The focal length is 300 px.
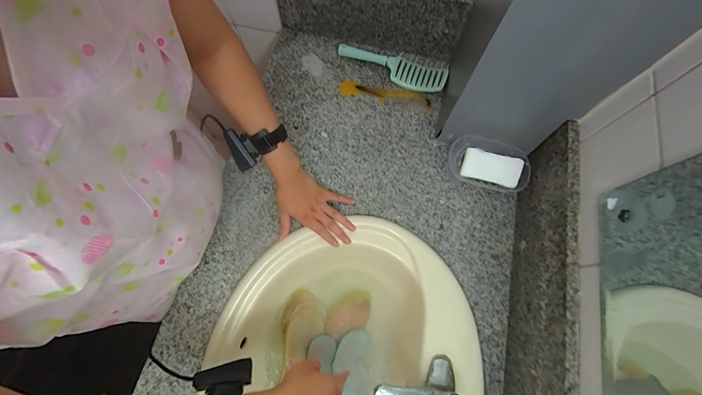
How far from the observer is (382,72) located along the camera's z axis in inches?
26.74

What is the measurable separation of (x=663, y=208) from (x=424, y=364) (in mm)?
381

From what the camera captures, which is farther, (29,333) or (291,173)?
(291,173)

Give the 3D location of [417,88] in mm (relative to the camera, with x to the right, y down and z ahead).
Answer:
(148, -245, 665)

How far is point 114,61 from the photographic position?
0.232 m

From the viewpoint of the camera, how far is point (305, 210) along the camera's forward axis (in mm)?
537

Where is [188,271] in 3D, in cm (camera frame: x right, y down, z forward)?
(-25.8, 11.7, 47.0)

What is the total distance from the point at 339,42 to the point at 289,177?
0.402 meters

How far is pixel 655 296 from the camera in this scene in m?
0.551

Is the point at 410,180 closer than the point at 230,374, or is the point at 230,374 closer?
the point at 230,374

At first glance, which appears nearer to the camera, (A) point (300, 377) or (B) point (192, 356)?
(A) point (300, 377)

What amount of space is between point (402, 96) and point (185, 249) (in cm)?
52.0

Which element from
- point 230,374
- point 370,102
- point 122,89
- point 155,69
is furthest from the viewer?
point 370,102

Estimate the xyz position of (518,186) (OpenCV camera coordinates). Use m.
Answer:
(0.316, -0.020, 0.559)

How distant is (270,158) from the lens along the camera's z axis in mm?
480

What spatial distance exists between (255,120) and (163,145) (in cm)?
14.2

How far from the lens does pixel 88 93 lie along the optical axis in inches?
8.83

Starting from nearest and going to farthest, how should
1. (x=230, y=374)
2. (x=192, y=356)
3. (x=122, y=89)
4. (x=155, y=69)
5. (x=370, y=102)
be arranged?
(x=122, y=89), (x=155, y=69), (x=230, y=374), (x=192, y=356), (x=370, y=102)

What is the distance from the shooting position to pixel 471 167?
1.872 ft

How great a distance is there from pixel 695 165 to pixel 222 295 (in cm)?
99.0

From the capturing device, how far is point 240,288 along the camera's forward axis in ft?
1.734

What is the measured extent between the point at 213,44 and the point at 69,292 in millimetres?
302

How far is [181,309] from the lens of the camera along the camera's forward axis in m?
0.516
